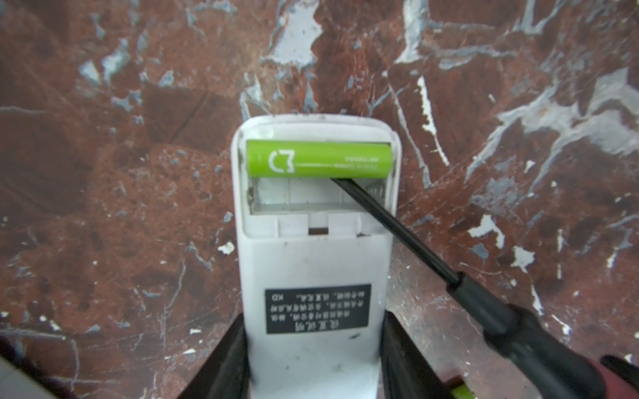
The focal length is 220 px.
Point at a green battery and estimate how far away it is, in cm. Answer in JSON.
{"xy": [276, 158], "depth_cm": 6.6}
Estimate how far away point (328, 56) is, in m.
0.077
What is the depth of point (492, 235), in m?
0.095
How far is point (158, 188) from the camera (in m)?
0.086
